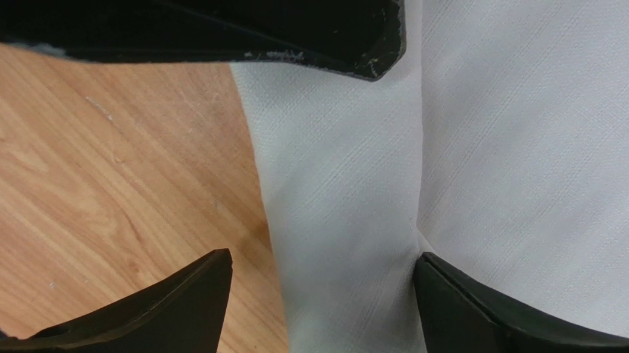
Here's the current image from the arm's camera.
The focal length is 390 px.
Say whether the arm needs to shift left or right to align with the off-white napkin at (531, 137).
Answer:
Right
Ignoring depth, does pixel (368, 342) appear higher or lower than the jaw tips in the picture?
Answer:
Lower
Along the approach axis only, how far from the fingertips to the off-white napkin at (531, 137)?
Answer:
0.033 m
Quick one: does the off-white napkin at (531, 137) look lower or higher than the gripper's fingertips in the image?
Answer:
Higher
